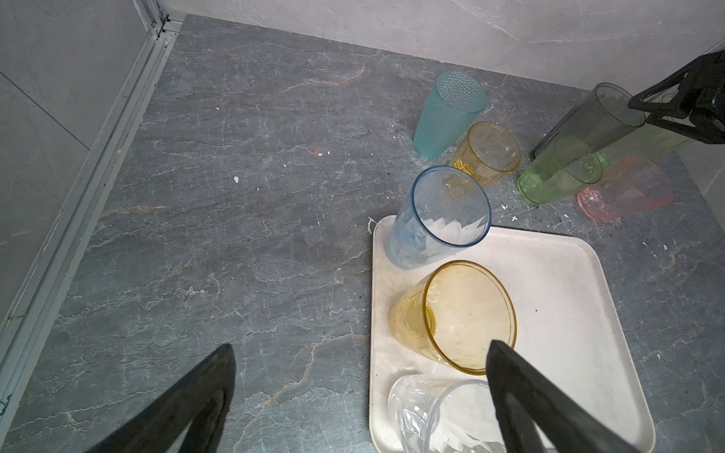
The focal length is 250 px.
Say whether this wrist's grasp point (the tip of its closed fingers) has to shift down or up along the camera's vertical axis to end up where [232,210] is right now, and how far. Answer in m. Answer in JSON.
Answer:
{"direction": "up", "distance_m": 0.057}

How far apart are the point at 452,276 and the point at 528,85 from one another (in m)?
0.568

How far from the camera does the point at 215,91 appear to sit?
1.378 ft

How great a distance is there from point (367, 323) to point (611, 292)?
1.349 feet

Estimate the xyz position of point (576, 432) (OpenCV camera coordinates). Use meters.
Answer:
(0.049, 0.047, 0.058)

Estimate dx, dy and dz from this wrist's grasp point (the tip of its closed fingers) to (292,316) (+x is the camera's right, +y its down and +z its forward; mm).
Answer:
(-86, 66, 219)

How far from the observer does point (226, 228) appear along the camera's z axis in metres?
0.340

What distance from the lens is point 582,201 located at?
0.468 meters

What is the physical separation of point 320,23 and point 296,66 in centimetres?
11.8

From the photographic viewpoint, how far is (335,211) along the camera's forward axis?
377 millimetres

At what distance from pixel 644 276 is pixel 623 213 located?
0.118 m

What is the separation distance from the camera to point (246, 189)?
366mm

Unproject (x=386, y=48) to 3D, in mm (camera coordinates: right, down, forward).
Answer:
(51, -336, 546)

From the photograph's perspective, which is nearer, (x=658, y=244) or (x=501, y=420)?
(x=501, y=420)

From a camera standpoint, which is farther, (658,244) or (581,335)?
(658,244)

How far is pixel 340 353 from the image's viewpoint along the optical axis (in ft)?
1.009

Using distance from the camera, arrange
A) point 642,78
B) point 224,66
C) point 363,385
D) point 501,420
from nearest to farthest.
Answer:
1. point 501,420
2. point 363,385
3. point 224,66
4. point 642,78

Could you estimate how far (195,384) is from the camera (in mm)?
74

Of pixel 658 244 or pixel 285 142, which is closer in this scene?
pixel 285 142

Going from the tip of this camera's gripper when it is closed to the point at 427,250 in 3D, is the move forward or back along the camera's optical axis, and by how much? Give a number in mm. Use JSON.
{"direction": "forward", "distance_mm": 162}

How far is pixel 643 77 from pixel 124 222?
1.102 metres

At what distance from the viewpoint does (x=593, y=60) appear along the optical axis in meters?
0.590

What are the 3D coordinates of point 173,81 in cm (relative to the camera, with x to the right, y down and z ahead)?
(-30.8, -20.4, 41.3)

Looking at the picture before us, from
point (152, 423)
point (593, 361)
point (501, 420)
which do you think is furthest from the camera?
point (593, 361)

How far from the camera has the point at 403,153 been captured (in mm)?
444

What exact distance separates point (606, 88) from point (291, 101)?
0.511m

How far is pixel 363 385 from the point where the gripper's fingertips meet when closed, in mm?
246
